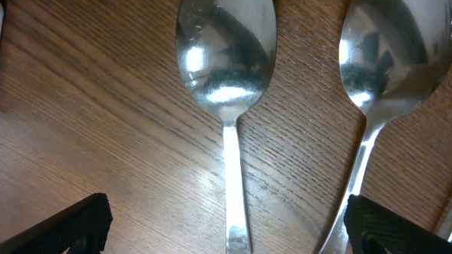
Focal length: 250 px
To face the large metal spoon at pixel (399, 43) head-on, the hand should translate 7.0 cm right and 5.6 cm up.
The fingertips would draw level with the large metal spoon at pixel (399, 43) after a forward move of 3.1 cm.
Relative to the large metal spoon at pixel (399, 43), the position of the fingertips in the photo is lower.
